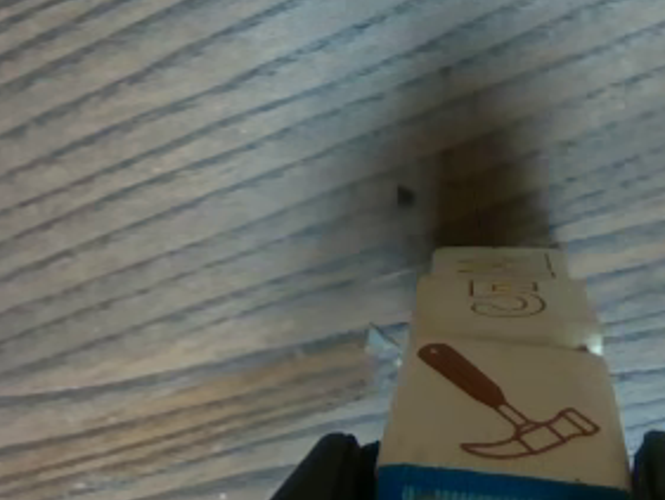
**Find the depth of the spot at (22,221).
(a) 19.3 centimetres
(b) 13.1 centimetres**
a

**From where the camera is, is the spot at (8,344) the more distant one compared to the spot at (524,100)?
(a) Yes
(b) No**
a

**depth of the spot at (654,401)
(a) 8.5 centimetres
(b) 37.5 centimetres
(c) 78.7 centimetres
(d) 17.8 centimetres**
d

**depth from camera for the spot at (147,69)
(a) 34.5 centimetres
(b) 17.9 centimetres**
b

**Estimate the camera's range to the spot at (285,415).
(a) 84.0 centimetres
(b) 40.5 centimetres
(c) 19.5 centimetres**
c

